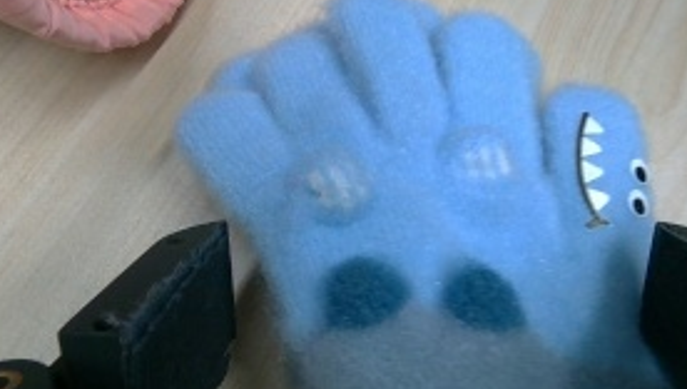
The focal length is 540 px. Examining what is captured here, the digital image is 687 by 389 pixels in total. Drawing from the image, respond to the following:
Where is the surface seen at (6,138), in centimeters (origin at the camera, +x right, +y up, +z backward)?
(-7.1, 1.2, -12.1)

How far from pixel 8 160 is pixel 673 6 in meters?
0.17

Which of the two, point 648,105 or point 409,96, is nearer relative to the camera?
point 409,96

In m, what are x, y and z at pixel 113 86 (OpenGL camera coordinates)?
(-0.051, 0.024, -0.126)

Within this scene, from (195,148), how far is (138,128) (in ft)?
0.11

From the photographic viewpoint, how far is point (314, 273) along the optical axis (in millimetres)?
83

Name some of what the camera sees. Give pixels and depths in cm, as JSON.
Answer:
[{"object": "blue glove", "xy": [424, 230], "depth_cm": 8.4}]

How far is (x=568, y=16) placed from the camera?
0.454 ft

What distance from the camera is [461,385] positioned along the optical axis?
0.245 feet

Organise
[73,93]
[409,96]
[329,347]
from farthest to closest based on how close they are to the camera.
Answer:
[73,93], [409,96], [329,347]

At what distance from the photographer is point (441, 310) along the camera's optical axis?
0.260ft

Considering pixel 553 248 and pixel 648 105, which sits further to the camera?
pixel 648 105

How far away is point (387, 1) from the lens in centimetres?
10.2

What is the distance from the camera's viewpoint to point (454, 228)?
0.277 feet

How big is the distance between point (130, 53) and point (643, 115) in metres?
0.12

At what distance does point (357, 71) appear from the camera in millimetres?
106

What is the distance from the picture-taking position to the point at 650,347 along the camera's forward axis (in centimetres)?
8.4

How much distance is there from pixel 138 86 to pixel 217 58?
19 mm
